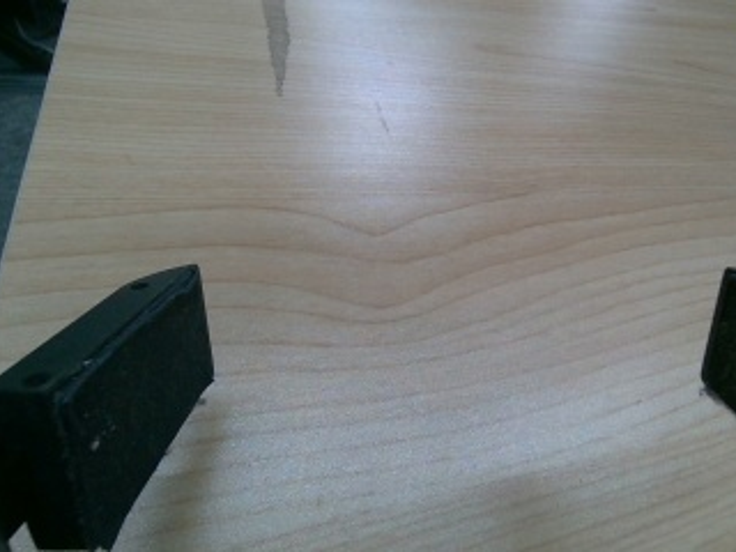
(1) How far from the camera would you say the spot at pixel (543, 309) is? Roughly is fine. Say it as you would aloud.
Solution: Fourteen centimetres.
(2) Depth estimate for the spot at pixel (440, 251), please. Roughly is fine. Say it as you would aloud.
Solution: Fifteen centimetres.
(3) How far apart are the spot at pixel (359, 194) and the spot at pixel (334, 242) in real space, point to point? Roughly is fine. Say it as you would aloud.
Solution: Two centimetres.
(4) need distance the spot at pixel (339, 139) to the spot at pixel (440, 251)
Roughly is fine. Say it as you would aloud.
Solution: Five centimetres.
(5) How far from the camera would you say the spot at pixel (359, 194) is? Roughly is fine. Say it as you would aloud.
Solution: Fifteen centimetres.
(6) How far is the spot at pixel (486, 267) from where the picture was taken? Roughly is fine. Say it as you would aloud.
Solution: Fourteen centimetres.
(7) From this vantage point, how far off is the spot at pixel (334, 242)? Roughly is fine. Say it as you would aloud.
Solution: Fourteen centimetres.
